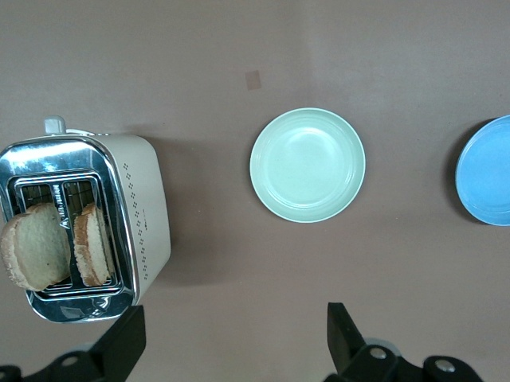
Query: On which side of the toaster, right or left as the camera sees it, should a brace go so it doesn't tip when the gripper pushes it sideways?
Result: left
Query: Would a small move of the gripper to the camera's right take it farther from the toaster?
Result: yes
